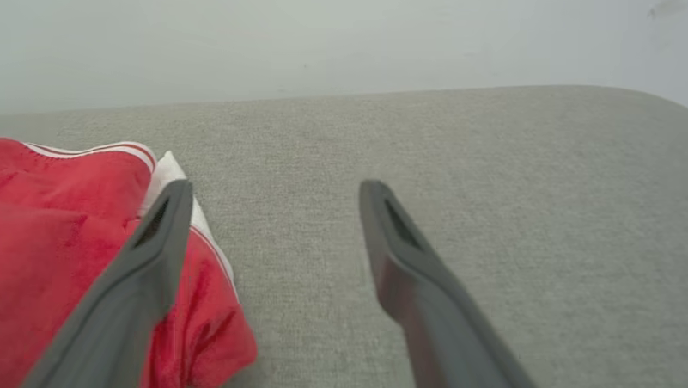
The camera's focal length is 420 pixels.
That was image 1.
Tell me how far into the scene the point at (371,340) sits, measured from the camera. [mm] about 185 mm
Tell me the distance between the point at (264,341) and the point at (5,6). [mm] about 558 mm
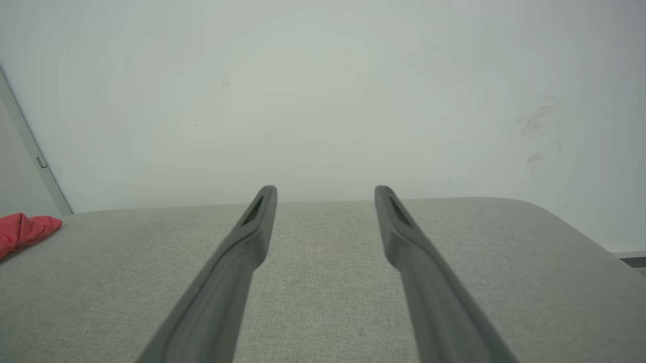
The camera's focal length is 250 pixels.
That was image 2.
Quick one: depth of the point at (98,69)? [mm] about 618 mm
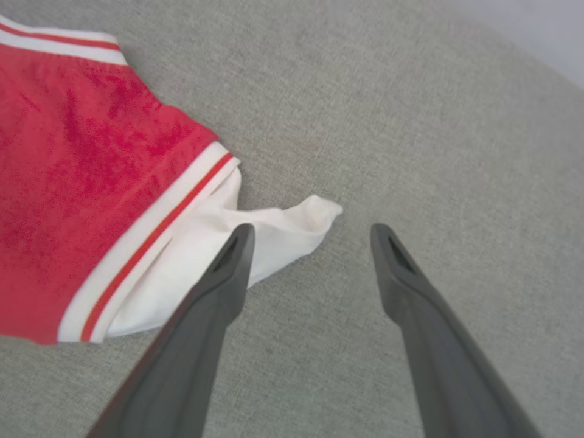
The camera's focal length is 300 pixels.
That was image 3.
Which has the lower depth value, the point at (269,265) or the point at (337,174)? the point at (269,265)
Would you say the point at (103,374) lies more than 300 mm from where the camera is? no
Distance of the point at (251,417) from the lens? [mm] about 147 mm
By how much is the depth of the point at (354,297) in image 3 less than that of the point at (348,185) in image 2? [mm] 503 mm
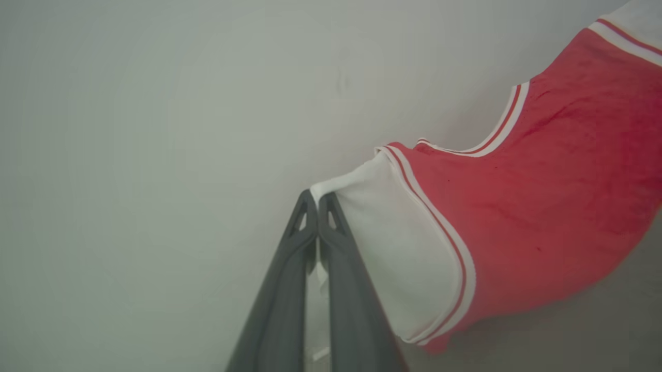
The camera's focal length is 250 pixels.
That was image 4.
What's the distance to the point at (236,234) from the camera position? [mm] about 350 mm
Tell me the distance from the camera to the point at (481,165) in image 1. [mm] about 292 mm
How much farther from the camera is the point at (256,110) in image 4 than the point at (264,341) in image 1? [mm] 115 mm
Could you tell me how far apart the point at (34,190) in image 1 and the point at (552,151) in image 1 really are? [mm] about 320 mm
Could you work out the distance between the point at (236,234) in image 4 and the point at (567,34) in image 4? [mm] about 558 mm
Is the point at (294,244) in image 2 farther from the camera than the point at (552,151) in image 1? yes
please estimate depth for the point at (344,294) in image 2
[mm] about 274 mm
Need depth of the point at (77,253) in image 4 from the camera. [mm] about 307 mm
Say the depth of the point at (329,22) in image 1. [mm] about 512 mm
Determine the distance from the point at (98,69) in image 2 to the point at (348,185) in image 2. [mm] about 723 mm
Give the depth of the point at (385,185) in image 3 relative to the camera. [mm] about 172 mm
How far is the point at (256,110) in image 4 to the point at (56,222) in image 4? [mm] about 276 mm
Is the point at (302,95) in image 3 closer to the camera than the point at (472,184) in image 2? yes
